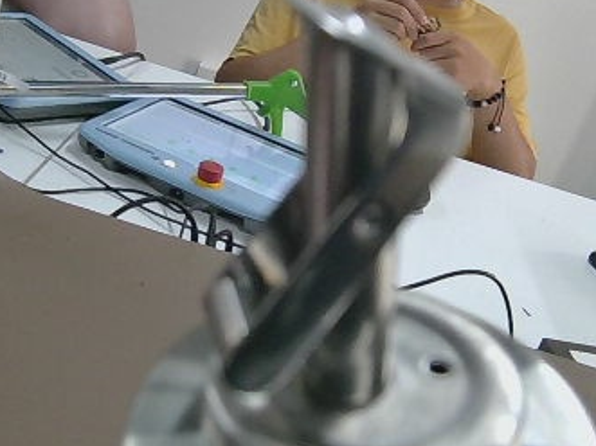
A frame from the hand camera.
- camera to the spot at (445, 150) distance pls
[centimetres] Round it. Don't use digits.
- fifteen centimetres
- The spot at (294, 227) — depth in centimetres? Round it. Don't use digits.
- sixteen centimetres
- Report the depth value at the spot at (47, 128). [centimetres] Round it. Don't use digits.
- ninety-seven centimetres
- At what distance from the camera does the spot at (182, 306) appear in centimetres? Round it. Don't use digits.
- fifty-seven centimetres
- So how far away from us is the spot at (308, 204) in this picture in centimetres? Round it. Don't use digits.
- fifteen centimetres
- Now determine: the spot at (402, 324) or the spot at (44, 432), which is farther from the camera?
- the spot at (44, 432)
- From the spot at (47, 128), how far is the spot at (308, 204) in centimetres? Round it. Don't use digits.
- eighty-seven centimetres
